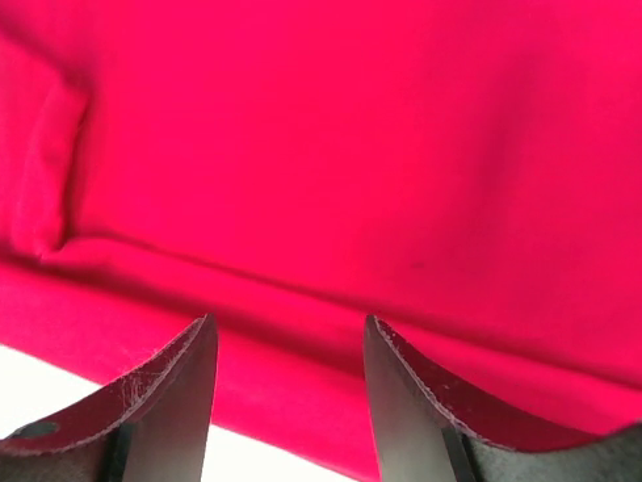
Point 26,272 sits 0.229 m from the camera.
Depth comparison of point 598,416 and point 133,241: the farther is point 133,241.
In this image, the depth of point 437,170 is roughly 0.184 m.
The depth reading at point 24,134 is 0.223 m.
